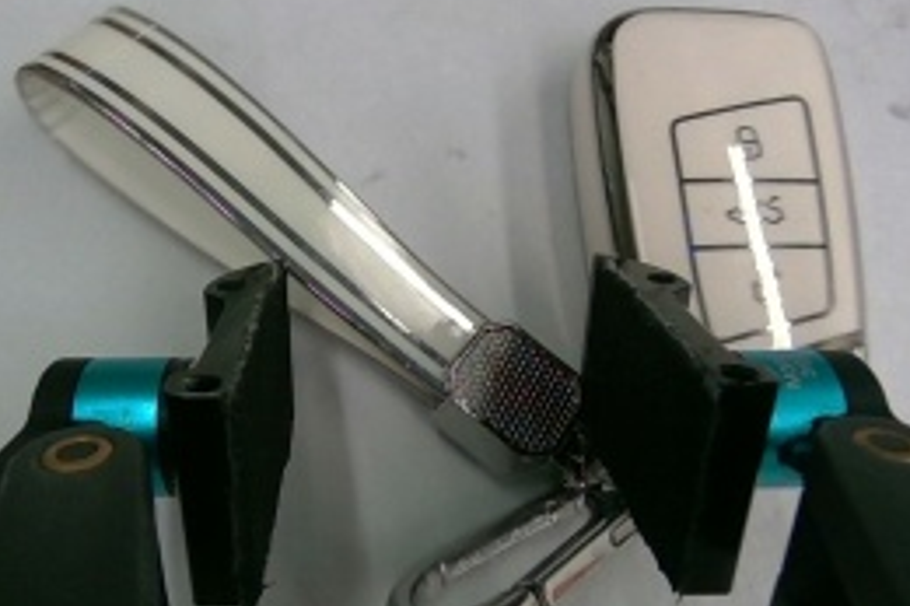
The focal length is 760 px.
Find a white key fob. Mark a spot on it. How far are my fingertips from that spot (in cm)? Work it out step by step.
Where the fingertips would meet: pixel (437, 408), depth ~ 11.2 cm
White key fob: pixel (708, 155), depth ~ 10.9 cm
Ahead = object depth - fingertip depth = 10.9 - 11.2 = -0.3 cm
Right of the fingertips ~ 3.9 cm
Down from the fingertips ~ -3.6 cm
Straight-line distance = sqrt(ahead**2 + right**2 + down**2) = sqrt((-0.3)**2 + 3.9**2 + (-3.6)**2) = 5.3 cm
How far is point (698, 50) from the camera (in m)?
0.12
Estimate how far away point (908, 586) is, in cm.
4.8
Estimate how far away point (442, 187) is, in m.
0.12
